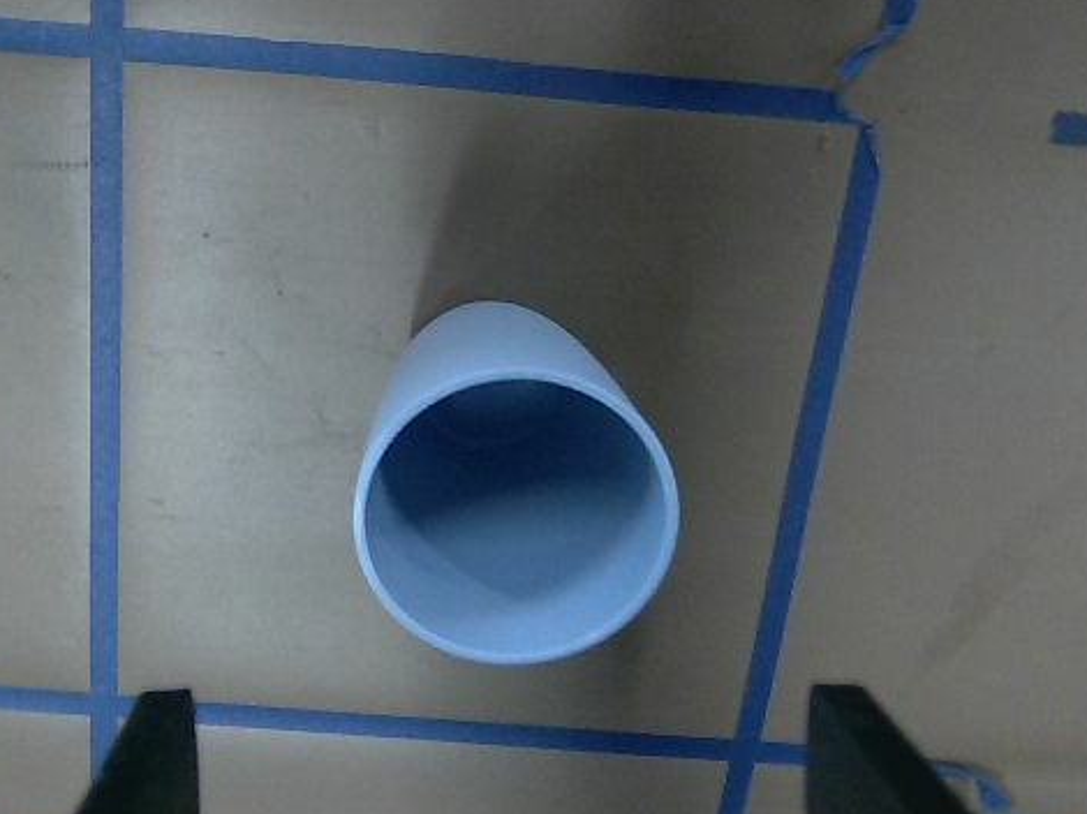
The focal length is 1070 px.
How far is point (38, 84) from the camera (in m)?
0.33
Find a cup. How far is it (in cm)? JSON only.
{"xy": [519, 507], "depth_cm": 33.4}
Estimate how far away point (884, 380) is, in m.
0.36
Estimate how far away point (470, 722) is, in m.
0.40
